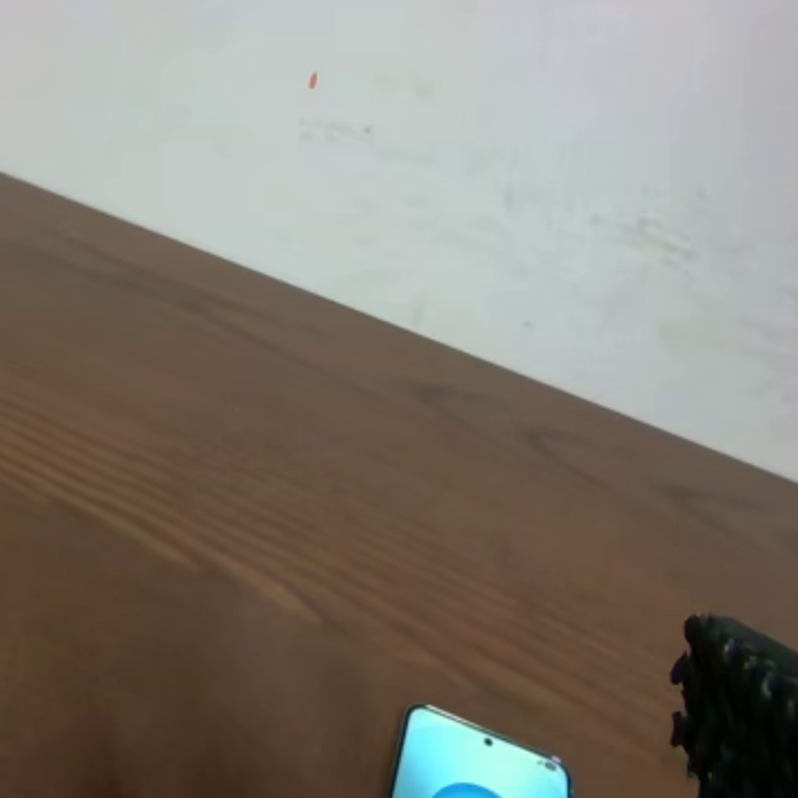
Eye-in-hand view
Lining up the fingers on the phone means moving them 4 centimetres to the right and 17 centimetres down.
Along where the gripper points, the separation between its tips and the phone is 11 centimetres.
